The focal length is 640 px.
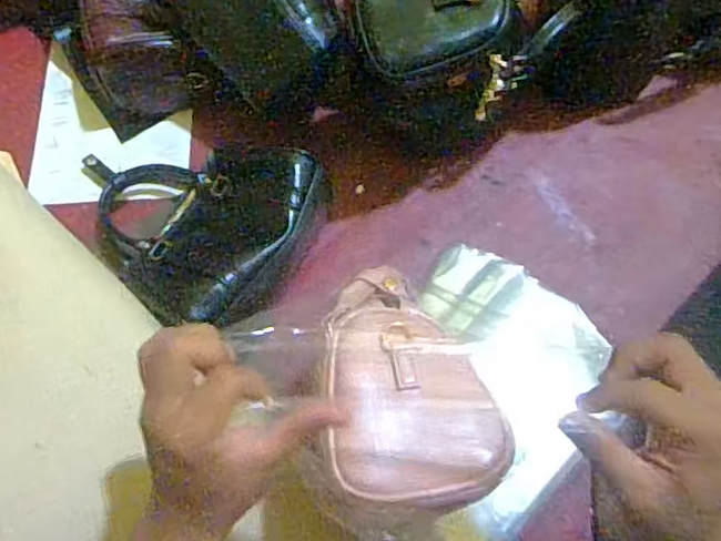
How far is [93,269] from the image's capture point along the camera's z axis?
1.974 ft

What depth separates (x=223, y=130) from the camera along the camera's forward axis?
75.9cm

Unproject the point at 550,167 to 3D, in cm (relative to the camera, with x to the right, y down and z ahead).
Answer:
(23.6, -12.7, 79.0)

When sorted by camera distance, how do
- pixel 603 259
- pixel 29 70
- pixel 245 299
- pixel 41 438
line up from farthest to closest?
pixel 29 70
pixel 603 259
pixel 245 299
pixel 41 438

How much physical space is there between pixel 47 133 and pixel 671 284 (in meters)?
0.775

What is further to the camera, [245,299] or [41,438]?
[245,299]

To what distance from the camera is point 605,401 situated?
35.1 cm

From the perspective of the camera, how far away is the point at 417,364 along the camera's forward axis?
430 mm

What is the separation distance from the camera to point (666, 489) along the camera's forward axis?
337mm

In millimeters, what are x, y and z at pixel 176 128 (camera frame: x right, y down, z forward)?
(-234, -182, 811)

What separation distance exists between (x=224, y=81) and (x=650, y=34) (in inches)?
19.90

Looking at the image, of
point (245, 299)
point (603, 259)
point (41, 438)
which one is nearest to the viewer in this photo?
point (41, 438)

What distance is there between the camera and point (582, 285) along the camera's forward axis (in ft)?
2.414

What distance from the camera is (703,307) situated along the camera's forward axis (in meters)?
0.706

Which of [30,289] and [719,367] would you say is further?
[719,367]

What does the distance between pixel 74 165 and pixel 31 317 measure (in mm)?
299

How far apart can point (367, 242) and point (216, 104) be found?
24.2cm

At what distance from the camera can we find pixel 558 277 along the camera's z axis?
74.2 centimetres

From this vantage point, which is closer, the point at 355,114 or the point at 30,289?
the point at 30,289

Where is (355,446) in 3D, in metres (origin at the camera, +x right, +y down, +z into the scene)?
(-0.003, 0.113, 0.410)

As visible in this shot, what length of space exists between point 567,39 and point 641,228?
244 mm

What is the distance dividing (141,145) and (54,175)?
0.357ft

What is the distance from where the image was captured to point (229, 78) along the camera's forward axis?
0.741 meters
